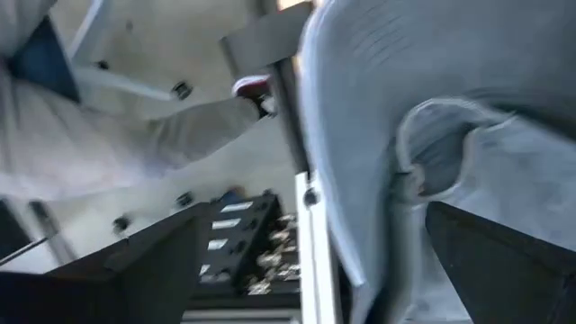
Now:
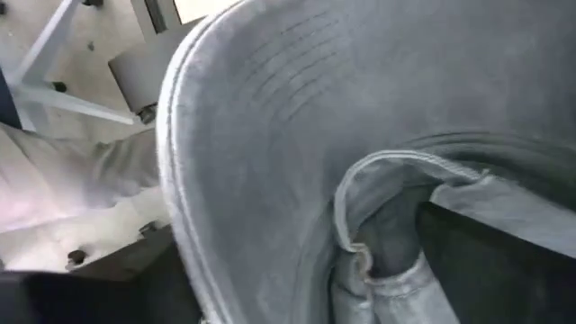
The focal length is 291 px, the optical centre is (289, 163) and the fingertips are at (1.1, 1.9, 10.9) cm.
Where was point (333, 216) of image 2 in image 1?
[396, 146]
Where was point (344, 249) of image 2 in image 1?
[402, 170]
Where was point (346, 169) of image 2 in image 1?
[407, 111]
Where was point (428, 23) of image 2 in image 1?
out of view
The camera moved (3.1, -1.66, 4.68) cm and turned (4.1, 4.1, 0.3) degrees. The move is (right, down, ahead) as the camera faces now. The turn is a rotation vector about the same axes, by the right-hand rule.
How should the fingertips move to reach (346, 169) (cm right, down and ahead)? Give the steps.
Same point in image 1: (407, 111)
Lens distortion: small
Corrected for the turn = (407, 111) rotated by (-4.1, -4.1, -0.3) degrees = (382, 133)
Shift in x = 382 - 346 = 36 px
Pixels from centre = 382 - 289 = 93 px
Depth = (focal length · move right - pixels from centre · move ahead) / shift = (291 · 3.1 - 93 · 4.68) / 36 = (902.1 - 435.24) / 36 = 466.86 / 36 = 13.0 cm
Right of the camera = (x - centre x) · depth / focal length = (346 - 289) · 13.0 / 291 = 2.5 cm
Down from the camera = (y - centre y) · depth / focal length = (169 - 163) · 13.0 / 291 = 0.3 cm
Offset = (right, down, depth) - fingertips = (2.5, 0.3, 13.0) - (1.1, 1.9, 10.9) = (1.4, -1.6, 2.1) cm
Between the fingers? no
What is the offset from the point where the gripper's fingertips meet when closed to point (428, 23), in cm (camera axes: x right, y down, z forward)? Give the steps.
Same point in image 1: out of view, so can't triangulate
Depth ≈ 11.0 cm
Right of the camera = (x - centre x) · depth / focal length = (428 - 289) · 11.0 / 291 = 5.3 cm
Down from the camera = (y - centre y) · depth / focal length = (23 - 163) · 11.0 / 291 = -5.3 cm
Offset = (right, down, depth) - fingertips = (5.3, -5.3, 11.0) - (1.1, 1.9, 10.9) = (4.2, -7.2, 0.1) cm
Between the fingers? no
